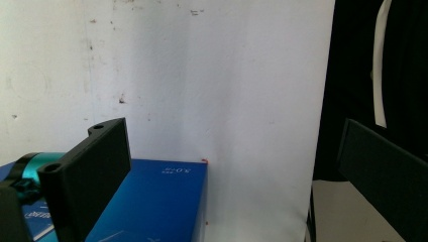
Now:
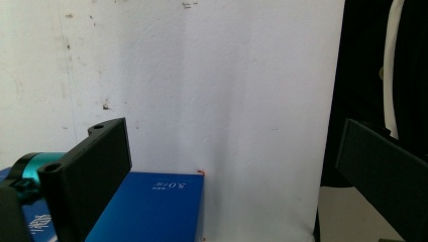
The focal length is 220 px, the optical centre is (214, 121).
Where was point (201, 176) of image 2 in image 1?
[204, 165]
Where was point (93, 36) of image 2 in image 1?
[112, 39]
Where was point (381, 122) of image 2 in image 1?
[372, 120]
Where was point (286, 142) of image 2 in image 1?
[281, 134]
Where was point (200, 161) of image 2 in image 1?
[204, 151]
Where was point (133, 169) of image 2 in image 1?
[144, 157]
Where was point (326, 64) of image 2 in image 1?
[317, 64]
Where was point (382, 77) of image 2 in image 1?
[372, 77]
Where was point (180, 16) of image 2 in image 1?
[188, 22]
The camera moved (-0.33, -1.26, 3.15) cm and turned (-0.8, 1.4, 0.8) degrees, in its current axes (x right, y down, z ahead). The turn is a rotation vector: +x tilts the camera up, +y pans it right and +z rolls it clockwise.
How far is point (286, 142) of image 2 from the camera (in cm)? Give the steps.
In image 1: (281, 134)
Lens distortion: small
Without the rotation = (281, 134) rotated by (0.8, -1.4, -0.8) degrees = (275, 130)
Disparity in y = 130 - 142 = -12 px
Pixels from centre = 130 - 121 = 9 px
Depth = (focal length × move down - pixels from centre × move ahead) / disparity = (220 × (-1.26) - 9 × 3.15) / (-12) = (-277.2 - 28.35) / (-12) = -305.55 / (-12) = 25.5 cm
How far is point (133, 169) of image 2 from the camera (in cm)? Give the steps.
In image 1: (144, 157)
Lens distortion: small
Without the rotation = (144, 157) rotated by (0.8, -1.4, -0.8) degrees = (139, 155)
Disparity in y = 155 - 169 = -14 px
Pixels from centre = 155 - 121 = 34 px
Depth = (focal length × move down - pixels from centre × move ahead) / disparity = (220 × (-1.26) - 34 × 3.15) / (-14) = (-277.2 - 107.1) / (-14) = -384.3 / (-14) = 27.4 cm
